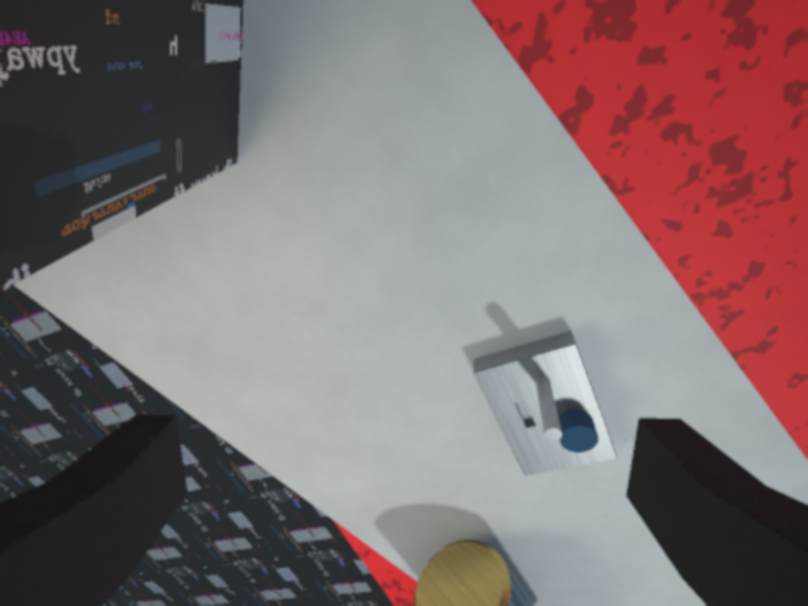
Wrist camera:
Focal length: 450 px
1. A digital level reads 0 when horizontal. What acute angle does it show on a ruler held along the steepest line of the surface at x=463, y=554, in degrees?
About 90°.
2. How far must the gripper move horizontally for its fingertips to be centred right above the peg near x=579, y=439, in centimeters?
About 14cm.
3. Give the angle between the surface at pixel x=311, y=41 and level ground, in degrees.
About 0°.
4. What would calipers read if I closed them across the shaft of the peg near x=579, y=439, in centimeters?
About 2cm.
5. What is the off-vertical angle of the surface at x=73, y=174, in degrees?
About 0°.
